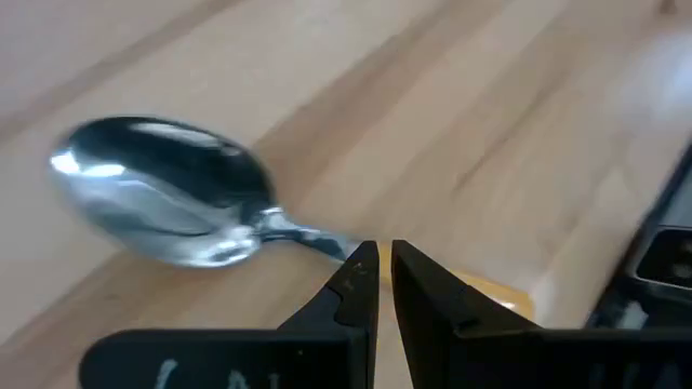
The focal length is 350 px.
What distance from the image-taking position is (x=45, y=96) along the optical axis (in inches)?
3.86

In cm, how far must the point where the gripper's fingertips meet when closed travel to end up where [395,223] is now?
3.7

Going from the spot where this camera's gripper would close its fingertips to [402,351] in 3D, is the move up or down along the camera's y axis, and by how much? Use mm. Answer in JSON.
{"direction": "down", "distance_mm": 45}

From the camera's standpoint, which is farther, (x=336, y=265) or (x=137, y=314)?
(x=336, y=265)

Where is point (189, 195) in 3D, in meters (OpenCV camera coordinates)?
(-0.049, -0.001, 0.108)

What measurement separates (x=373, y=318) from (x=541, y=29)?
0.189 metres

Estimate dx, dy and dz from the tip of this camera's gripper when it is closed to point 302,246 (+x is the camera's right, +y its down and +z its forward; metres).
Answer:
(-0.027, -0.001, 0.018)

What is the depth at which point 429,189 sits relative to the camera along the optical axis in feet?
0.500

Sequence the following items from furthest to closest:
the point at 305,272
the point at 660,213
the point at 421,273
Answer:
the point at 660,213 > the point at 305,272 > the point at 421,273

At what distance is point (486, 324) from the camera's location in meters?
0.057

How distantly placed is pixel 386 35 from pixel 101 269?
0.133m

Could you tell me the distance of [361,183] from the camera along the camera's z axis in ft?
0.455

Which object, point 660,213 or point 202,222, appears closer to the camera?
point 202,222

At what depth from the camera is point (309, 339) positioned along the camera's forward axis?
3.5cm

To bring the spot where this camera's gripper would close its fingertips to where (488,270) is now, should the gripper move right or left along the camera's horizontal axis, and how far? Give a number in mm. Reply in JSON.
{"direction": "right", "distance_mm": 56}

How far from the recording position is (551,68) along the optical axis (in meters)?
0.188

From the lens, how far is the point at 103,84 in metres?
0.104

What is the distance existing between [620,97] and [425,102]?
0.485 feet

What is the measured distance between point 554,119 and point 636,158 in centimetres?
7.9

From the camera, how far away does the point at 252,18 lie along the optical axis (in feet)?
0.403

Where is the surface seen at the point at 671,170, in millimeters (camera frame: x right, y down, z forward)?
(219, -19, 235)

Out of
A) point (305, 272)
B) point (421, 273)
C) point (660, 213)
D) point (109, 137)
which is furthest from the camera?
point (660, 213)

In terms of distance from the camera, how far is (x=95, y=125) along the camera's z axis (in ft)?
0.327

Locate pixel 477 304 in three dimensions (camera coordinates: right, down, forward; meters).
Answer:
(0.024, 0.020, 0.065)

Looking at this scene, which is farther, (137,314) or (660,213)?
(660,213)

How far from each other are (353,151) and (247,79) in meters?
0.047

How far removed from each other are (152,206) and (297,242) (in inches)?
1.90
